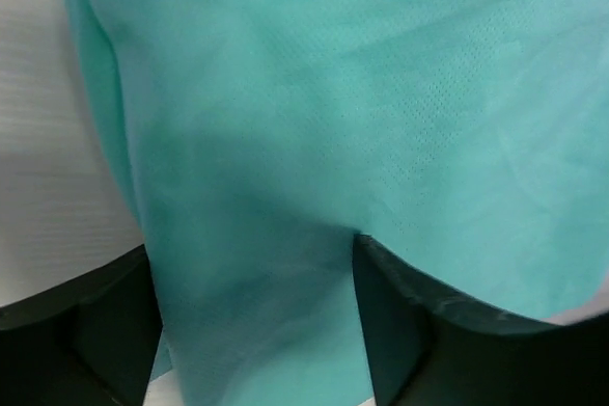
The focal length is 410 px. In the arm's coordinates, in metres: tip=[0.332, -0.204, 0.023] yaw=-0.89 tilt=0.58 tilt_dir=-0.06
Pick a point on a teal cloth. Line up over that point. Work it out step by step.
Teal cloth: pixel (296, 97)
Spot straight below the gripper: (260, 242)
Error right in the picture ≈ 0.013 m
Error up in the picture ≈ 0.053 m
Picture right, in the arm's axes = (cos(yaw), sin(yaw)) = (cos(-0.89), sin(-0.89)) = (0.629, -0.777)
Picture up, in the arm's axes = (-sin(yaw), cos(yaw)) = (0.777, 0.629)
Move = error right * picture right + error up * picture up = 0.013 * (0.629, -0.777) + 0.053 * (0.777, 0.629) = (0.049, 0.023) m
Goal = tip + move = (0.332, -0.204) + (0.049, 0.023) = (0.381, -0.181) m
Length of the move = sqrt(0.049^2 + 0.023^2) = 0.054 m
Lined up to begin with (within 0.02 m)? 0.054 >= 0.02, so no
